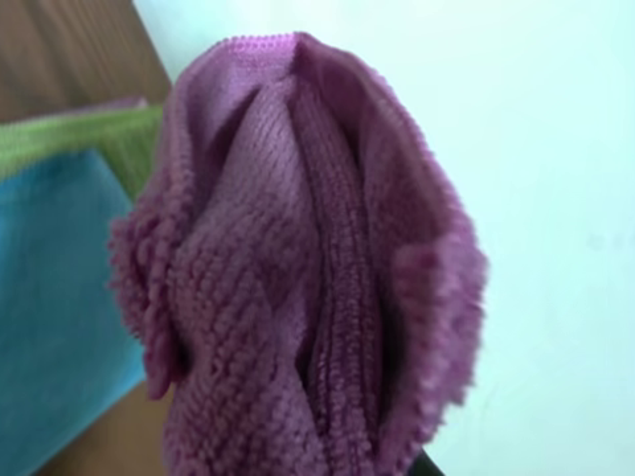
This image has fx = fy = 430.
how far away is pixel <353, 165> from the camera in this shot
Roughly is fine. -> ~4 inches
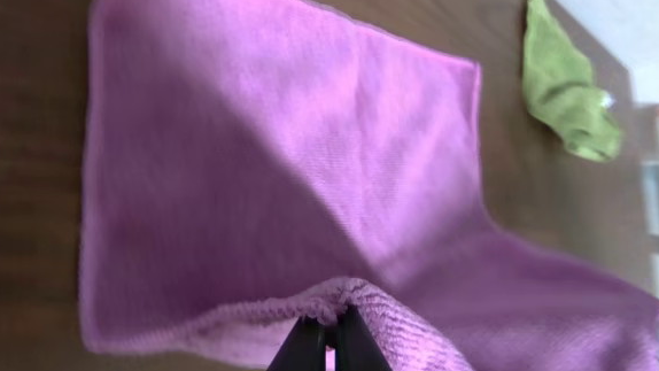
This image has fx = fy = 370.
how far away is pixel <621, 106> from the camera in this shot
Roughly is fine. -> ~30 inches
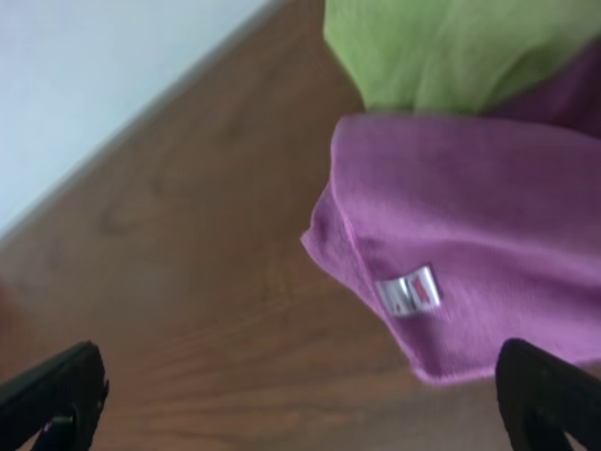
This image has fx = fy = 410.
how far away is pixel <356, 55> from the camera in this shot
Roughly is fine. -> ~11 inches
